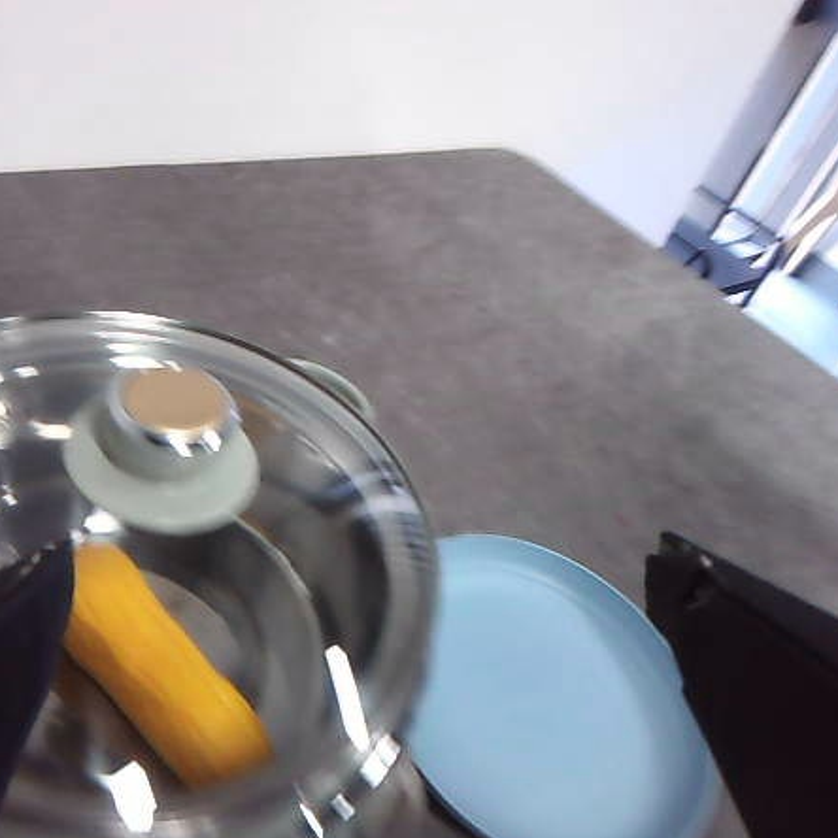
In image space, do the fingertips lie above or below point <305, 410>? below
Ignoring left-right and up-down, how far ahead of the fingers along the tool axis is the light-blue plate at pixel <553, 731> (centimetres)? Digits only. 26.4
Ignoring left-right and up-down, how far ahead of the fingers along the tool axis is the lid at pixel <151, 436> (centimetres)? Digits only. 15.8
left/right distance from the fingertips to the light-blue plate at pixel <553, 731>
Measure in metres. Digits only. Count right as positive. 0.104
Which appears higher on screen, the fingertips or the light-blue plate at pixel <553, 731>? the fingertips
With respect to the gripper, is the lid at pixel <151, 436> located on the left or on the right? left
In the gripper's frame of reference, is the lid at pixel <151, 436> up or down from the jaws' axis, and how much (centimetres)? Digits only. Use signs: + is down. 4.7
